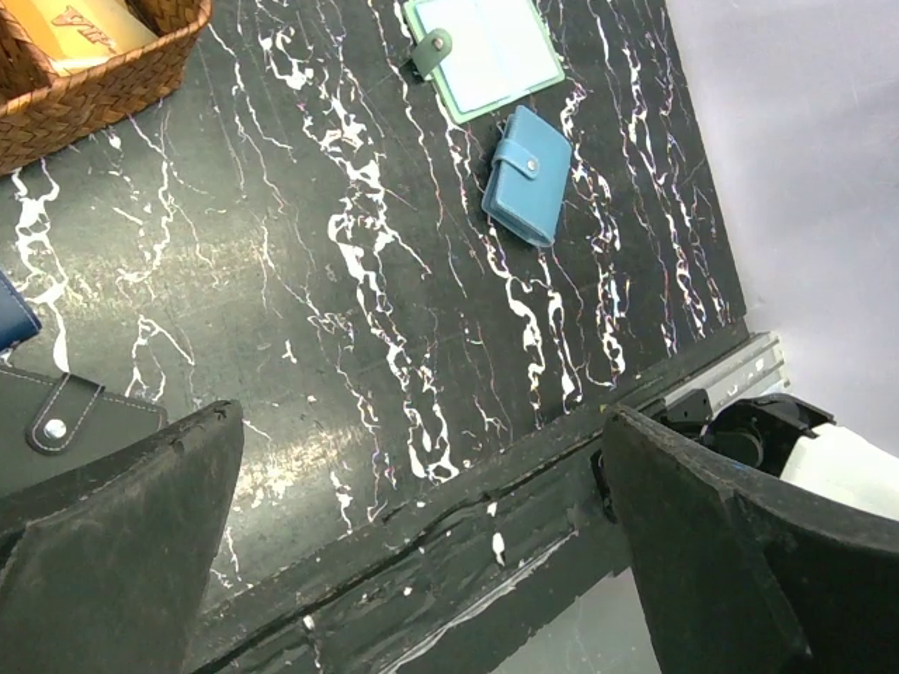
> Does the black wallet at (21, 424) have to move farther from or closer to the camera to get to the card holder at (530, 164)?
farther
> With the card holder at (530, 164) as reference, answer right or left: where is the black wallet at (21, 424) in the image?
left
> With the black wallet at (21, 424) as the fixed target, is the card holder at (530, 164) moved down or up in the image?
down
